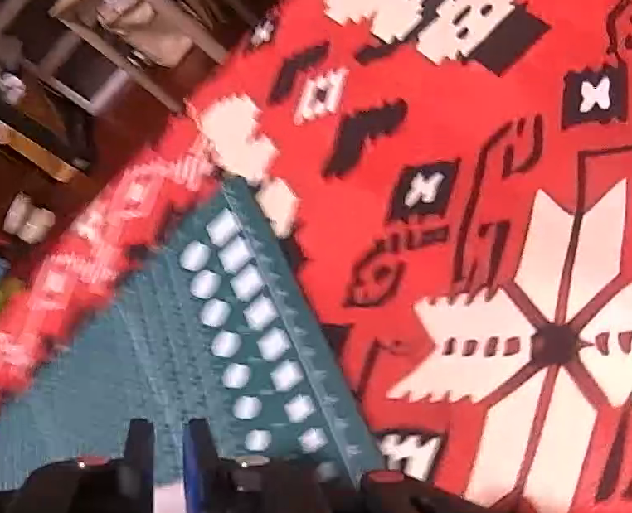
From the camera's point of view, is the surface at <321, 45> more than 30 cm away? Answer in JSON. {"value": false}
